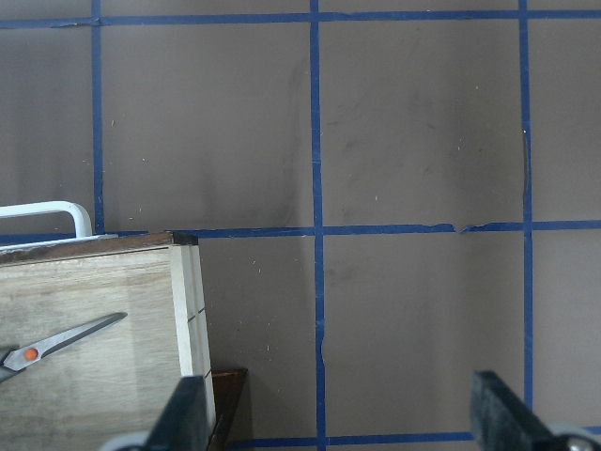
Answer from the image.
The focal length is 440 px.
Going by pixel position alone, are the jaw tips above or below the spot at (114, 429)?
above
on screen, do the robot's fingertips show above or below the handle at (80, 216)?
below
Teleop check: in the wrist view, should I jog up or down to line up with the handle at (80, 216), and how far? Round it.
4 cm up
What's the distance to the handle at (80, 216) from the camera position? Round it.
44 cm
